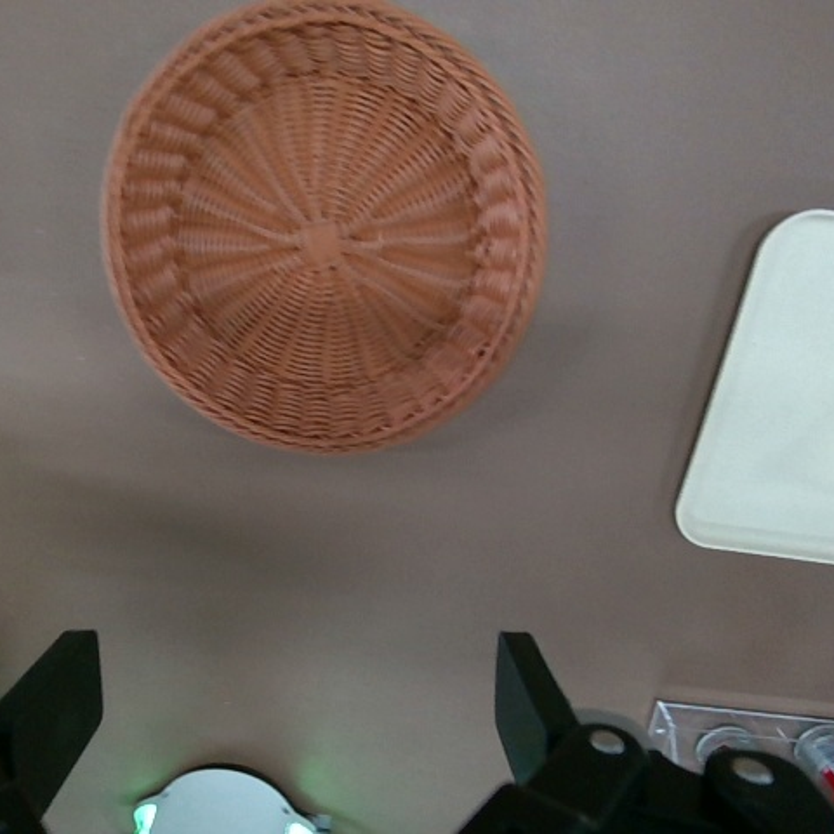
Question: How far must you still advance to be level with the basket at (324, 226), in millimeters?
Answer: 346 millimetres

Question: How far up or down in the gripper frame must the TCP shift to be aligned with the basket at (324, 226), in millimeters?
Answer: Up 140 millimetres

